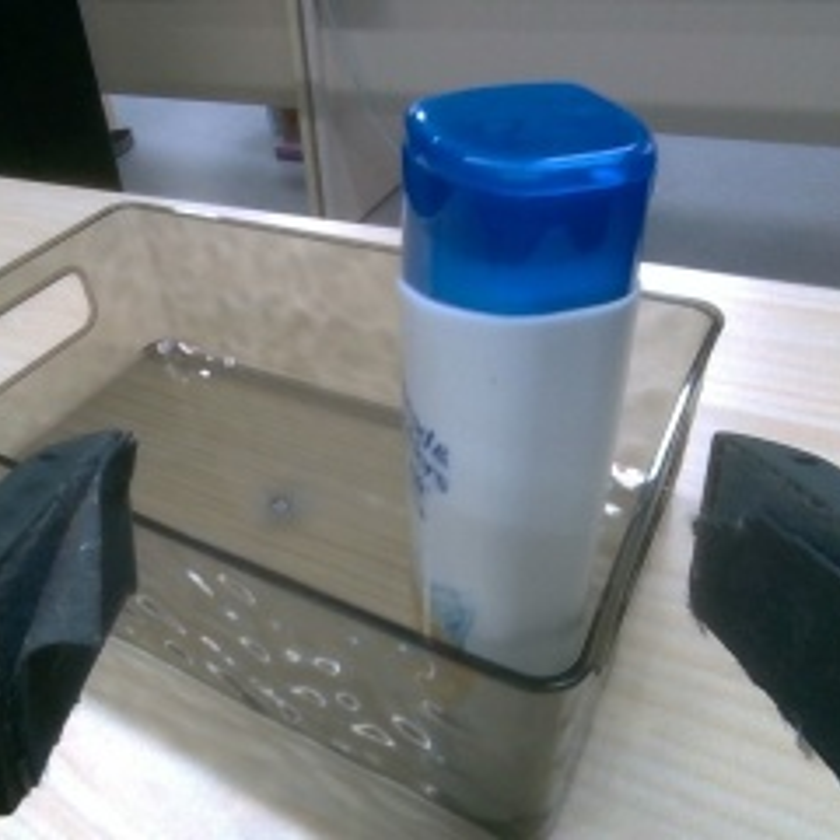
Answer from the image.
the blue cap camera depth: 9.9 centimetres.
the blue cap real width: 3.4 centimetres.
